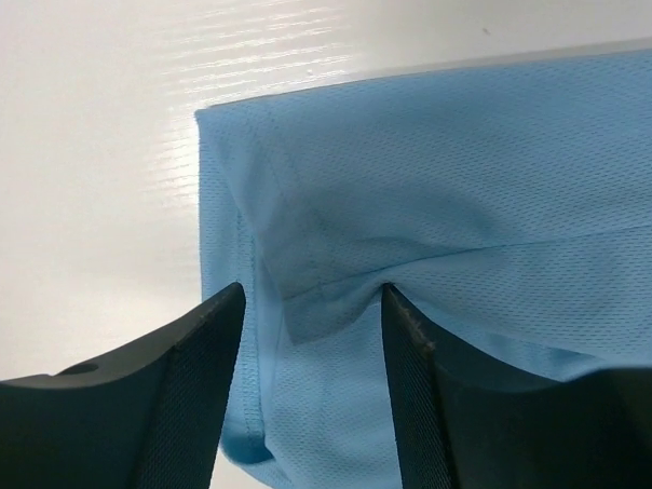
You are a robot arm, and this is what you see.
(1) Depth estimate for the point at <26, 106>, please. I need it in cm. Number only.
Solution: 15
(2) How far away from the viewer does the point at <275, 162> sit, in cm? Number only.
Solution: 14
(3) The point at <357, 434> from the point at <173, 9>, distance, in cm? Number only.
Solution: 17
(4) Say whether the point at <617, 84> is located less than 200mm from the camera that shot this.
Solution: Yep
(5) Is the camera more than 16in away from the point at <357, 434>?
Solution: Nope
